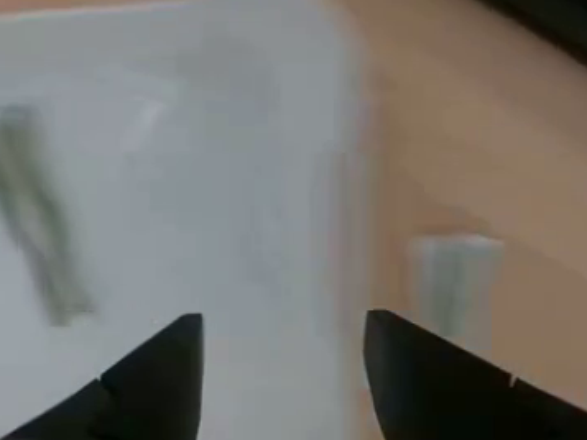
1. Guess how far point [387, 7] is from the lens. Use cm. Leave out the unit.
19.6
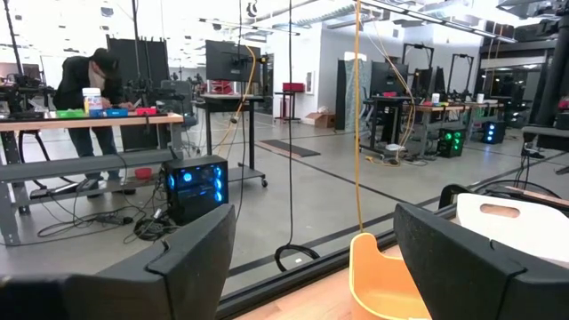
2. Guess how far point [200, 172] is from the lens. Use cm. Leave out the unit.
197.1
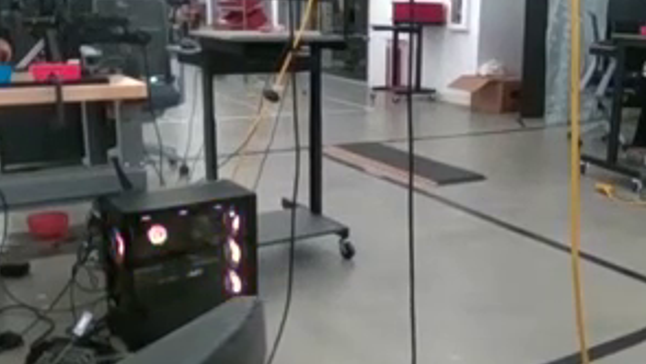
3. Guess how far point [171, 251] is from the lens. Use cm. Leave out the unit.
218.8
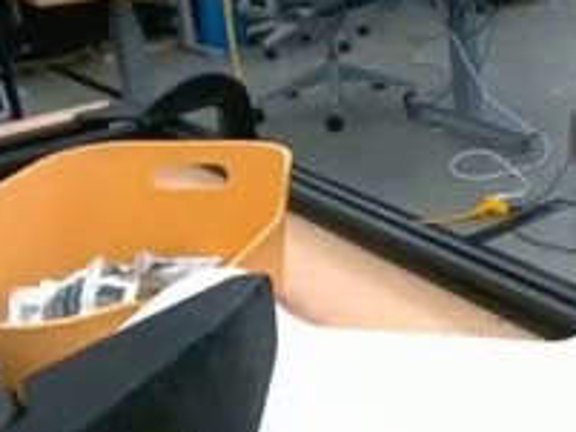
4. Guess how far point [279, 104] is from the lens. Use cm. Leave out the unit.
402.7
